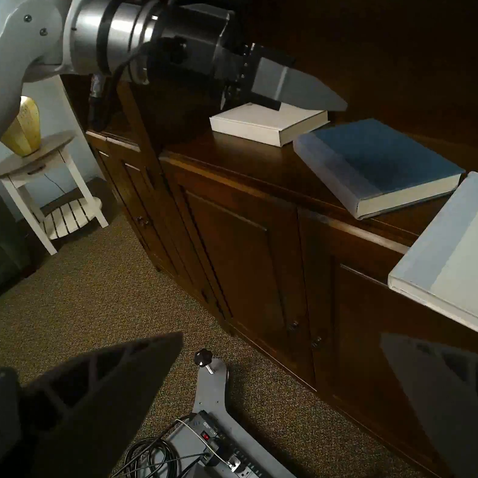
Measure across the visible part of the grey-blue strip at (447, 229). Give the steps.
Actual size ≈ 3.7 cm
Opposite edges: (432, 220), (461, 238)
Size in pixels = sqrt((461 - 432)^2 + (238 - 220)^2) = 34 px
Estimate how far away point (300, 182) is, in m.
0.45
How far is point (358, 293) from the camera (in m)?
0.44
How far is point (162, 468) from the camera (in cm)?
74.8
